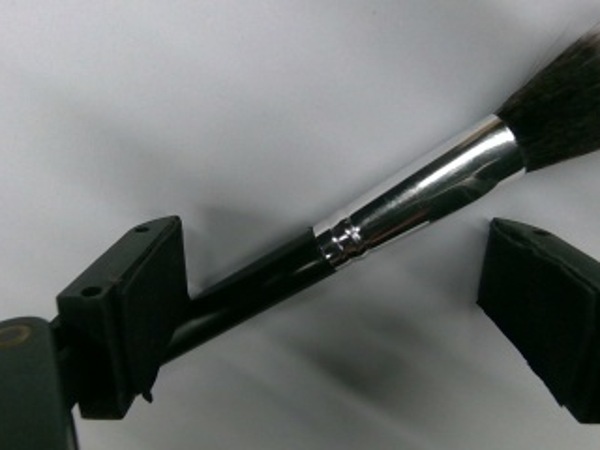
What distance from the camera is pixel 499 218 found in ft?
0.322

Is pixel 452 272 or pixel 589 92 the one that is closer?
pixel 589 92

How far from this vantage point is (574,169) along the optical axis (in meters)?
0.094

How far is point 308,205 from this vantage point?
10.1cm

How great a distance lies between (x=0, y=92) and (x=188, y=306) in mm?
71

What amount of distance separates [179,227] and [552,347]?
79 mm

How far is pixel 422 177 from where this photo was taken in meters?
0.088

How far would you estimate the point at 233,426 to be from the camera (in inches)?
4.70

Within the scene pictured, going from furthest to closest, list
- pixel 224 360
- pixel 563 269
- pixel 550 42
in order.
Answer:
pixel 224 360, pixel 550 42, pixel 563 269

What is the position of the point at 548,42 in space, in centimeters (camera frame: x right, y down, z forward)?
(5.4, -4.0, 8.8)

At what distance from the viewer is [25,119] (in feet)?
0.330

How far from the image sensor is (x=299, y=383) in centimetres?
11.4

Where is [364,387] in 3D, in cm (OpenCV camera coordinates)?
(1.8, 4.5, 11.3)

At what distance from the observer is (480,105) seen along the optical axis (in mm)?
92

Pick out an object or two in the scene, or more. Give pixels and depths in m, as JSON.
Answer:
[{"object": "makeup brush", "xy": [411, 201], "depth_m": 0.088}]

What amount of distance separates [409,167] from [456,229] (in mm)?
22

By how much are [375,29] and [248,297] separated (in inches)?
2.66

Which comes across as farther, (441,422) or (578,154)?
(441,422)
